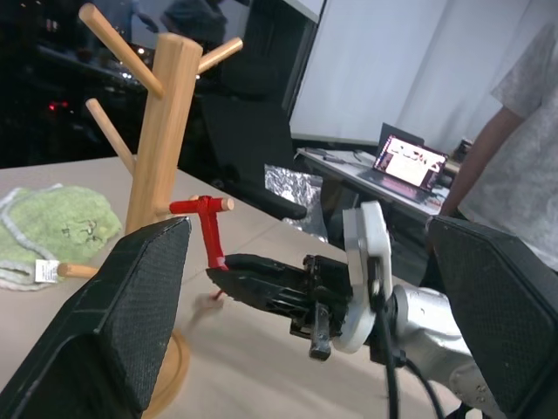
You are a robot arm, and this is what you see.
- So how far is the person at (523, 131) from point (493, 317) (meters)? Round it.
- approximately 0.94 meters
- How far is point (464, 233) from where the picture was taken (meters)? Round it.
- approximately 0.08 meters
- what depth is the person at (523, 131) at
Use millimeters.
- approximately 809 millimeters
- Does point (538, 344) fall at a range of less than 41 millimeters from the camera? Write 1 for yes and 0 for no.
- 0
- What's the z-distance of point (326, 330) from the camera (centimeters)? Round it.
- approximately 23 centimeters
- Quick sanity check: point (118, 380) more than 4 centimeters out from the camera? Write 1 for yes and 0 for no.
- 1
